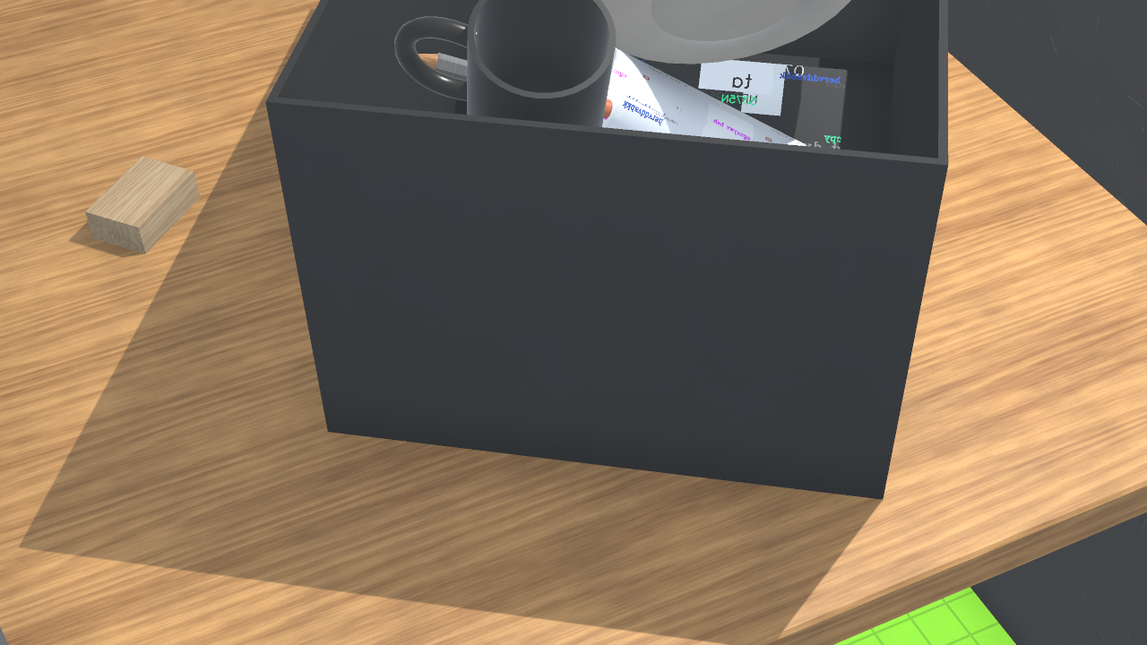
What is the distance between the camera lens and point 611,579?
0.763 meters

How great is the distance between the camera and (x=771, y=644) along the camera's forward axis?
738 millimetres

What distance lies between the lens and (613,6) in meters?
0.858

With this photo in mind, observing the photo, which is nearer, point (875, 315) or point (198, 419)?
point (875, 315)

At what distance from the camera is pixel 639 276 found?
0.718 m

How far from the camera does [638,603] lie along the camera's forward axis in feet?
2.467

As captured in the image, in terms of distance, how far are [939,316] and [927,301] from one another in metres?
0.014

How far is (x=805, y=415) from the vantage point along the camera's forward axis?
2.504 feet

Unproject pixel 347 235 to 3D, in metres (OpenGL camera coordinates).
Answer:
(-0.108, 0.042, -0.732)

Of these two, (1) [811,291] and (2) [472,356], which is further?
(2) [472,356]

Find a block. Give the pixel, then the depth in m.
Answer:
(142, 204), 0.947 m

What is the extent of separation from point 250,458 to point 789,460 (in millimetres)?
288

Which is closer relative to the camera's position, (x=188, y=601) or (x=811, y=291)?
(x=811, y=291)

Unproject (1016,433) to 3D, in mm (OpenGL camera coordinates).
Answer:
(240, -60, -829)

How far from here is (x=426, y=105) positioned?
95.7 centimetres

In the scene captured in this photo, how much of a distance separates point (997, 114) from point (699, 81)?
250mm

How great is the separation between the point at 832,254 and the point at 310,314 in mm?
266

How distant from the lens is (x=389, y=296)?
0.756m
